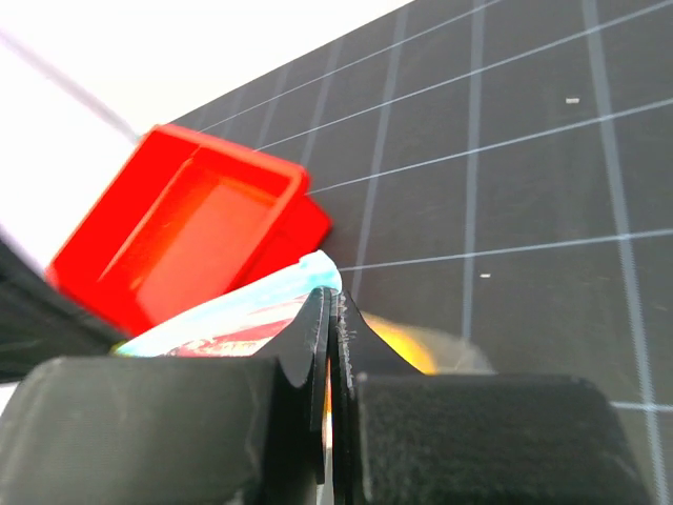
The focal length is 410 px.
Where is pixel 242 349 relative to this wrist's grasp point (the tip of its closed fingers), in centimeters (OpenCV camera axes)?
(-3.5, 2.1, 1.4)

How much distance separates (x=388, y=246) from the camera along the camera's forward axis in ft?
1.244

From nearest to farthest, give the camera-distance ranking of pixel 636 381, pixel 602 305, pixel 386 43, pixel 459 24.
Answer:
pixel 636 381 → pixel 602 305 → pixel 459 24 → pixel 386 43

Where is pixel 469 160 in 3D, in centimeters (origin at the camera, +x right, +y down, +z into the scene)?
(11.9, -8.3, 37.4)

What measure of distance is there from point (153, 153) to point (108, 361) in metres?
0.717

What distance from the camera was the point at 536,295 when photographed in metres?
0.286

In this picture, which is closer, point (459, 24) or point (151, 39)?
point (459, 24)

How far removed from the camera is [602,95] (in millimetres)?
330

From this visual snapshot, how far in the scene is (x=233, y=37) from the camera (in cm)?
68.3

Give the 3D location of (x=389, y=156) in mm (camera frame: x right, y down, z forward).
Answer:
(54, -101, 436)

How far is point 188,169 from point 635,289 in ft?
2.096

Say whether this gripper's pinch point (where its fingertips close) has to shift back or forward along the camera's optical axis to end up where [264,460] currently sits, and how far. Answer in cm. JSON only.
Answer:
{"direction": "back", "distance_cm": 11.3}

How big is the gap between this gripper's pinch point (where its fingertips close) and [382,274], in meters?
0.223

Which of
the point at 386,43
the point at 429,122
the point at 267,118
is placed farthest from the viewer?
the point at 267,118

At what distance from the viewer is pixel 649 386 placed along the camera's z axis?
0.228 m

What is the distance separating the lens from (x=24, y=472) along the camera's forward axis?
0.029 meters

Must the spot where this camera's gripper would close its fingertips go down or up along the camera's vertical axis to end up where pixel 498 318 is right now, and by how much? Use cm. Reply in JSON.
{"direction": "down", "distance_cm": 2.9}

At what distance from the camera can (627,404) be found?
230 mm

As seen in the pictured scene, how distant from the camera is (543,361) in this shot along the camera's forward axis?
264 mm

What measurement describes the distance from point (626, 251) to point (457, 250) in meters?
0.115

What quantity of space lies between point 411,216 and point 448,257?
0.199 feet

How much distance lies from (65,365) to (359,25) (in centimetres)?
67.8

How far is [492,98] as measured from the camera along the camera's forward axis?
39.3 centimetres

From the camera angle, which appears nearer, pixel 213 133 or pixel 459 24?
pixel 459 24

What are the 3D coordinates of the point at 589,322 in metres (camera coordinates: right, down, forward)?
(0.160, 0.045, 0.260)

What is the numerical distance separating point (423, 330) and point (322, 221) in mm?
157

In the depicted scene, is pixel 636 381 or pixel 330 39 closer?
pixel 636 381
